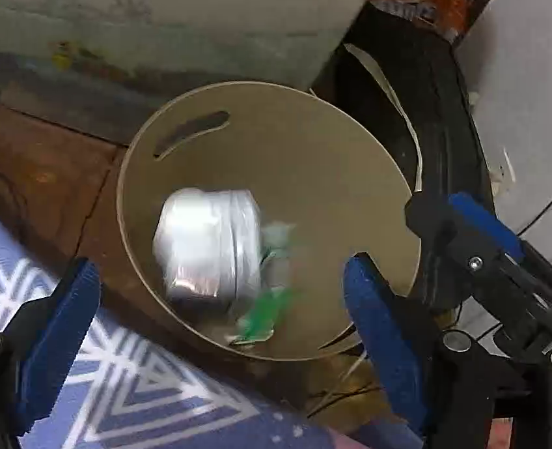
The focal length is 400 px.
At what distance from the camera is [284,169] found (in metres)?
0.357

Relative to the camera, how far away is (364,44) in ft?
2.401

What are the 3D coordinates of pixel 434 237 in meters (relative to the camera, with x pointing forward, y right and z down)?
(0.151, 0.063, 0.007)

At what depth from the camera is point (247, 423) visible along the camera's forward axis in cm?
17.3

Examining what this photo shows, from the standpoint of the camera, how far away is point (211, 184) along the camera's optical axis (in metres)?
0.356

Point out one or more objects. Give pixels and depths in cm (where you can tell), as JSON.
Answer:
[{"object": "green-and-white packet", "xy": [267, 305]}, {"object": "round beige waste bin", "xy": [300, 143], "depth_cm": 33.9}, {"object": "carton", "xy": [209, 247]}]

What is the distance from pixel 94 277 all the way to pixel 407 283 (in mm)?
215

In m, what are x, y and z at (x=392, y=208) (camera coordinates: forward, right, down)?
(0.305, 0.092, -0.010)

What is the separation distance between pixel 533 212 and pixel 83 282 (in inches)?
33.13

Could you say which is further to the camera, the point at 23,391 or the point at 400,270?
the point at 400,270

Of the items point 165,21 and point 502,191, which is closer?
point 165,21

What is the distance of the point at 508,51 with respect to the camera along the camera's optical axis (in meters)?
0.795

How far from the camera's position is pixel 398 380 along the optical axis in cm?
8.2

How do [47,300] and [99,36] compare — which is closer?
[47,300]

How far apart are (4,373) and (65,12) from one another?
13.42 inches

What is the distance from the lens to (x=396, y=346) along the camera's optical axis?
0.086m

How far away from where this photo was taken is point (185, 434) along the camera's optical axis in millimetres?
163

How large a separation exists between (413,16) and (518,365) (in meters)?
1.068
